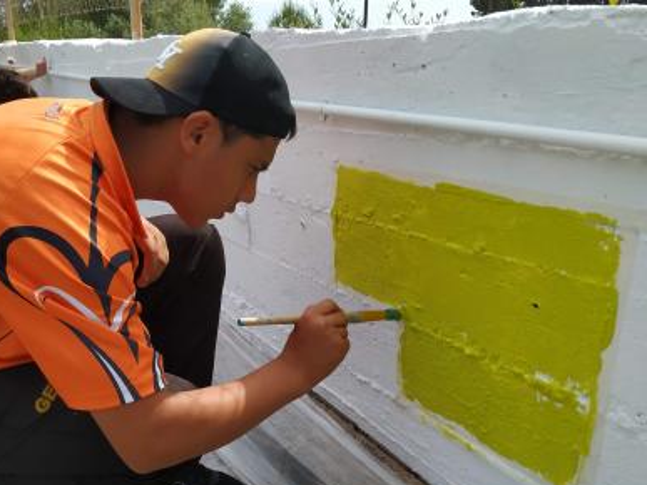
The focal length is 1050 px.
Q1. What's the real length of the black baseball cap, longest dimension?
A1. About 22 cm

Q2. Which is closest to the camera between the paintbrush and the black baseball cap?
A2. The black baseball cap

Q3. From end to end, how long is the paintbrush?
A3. About 22 cm

